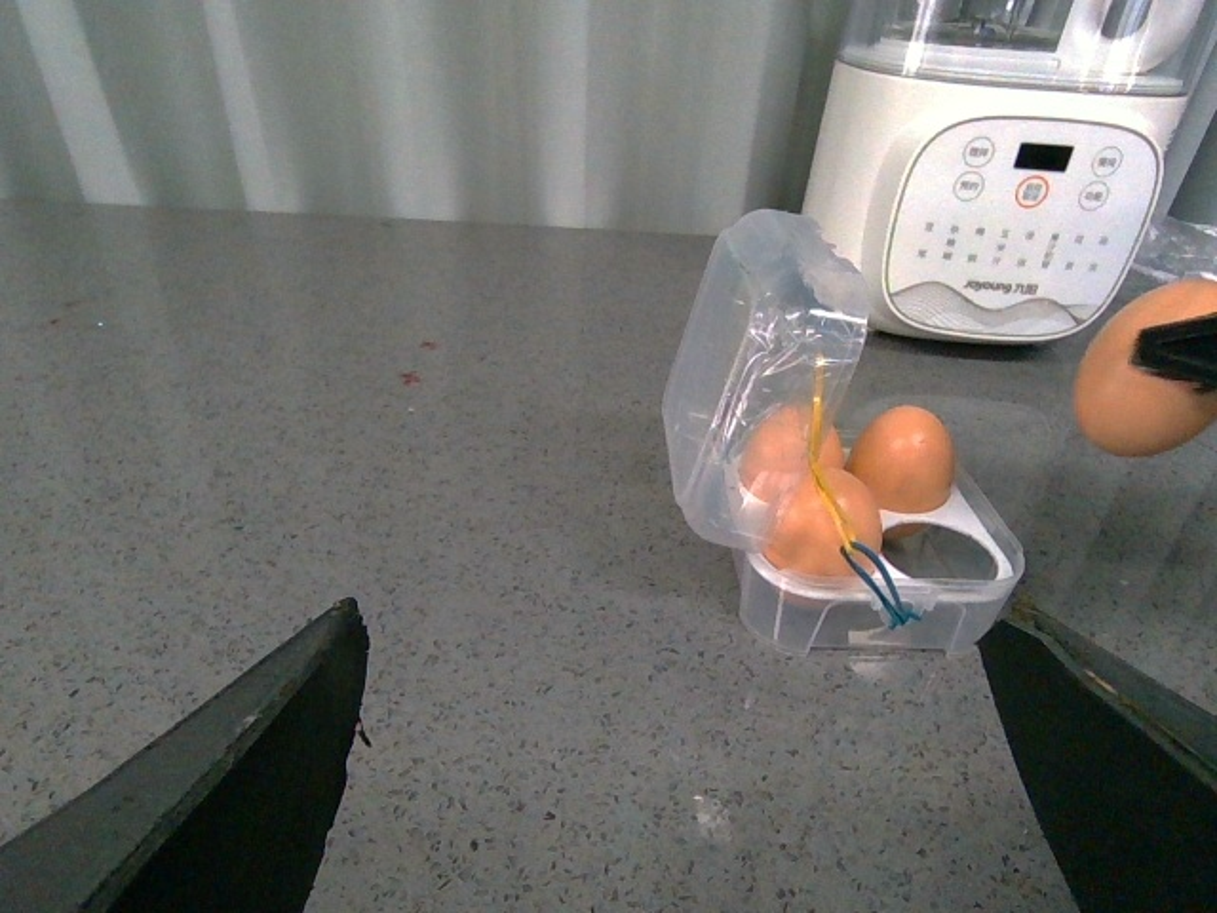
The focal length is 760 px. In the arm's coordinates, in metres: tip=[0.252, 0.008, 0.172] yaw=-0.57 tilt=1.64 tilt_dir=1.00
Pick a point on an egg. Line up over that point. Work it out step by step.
Egg: pixel (1138, 413)
Spot straight below the gripper: below the picture
Gap right in the picture ~ 0.164 m
Gap up in the picture ~ 0.146 m
Picture right, in the arm's axes = (cos(yaw), sin(yaw)) = (cos(-0.57), sin(-0.57)) = (0.842, -0.540)
Picture up, in the arm's axes = (-sin(yaw), cos(yaw)) = (0.540, 0.842)
Move = gap right * picture right + gap up * picture up = 0.164 * (0.842, -0.540) + 0.146 * (0.540, 0.842) = (0.217, 0.034) m
Target = tip + move = (0.252, 0.008) + (0.217, 0.034) = (0.469, 0.042) m
Length of the move = sqrt(0.217**2 + 0.034**2) = 0.220 m
Lined up before moving (within 0.02 m)? 0.220 >= 0.02, so no
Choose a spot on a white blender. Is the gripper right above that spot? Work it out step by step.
White blender: pixel (995, 132)
Spot straight below the gripper: below the picture
Gap right in the picture ~ 0.210 m
Gap up in the picture ~ 0.384 m
Picture right, in the arm's axes = (cos(yaw), sin(yaw)) = (cos(-0.57), sin(-0.57)) = (0.842, -0.540)
Picture up, in the arm's axes = (-sin(yaw), cos(yaw)) = (0.540, 0.842)
Move = gap right * picture right + gap up * picture up = 0.210 * (0.842, -0.540) + 0.384 * (0.540, 0.842) = (0.384, 0.210) m
Target = tip + move = (0.252, 0.008) + (0.384, 0.210) = (0.636, 0.218) m
Length of the move = sqrt(0.384**2 + 0.210**2) = 0.438 m
Lined up (within 0.02 m)? 0.438 >= 0.02, so no
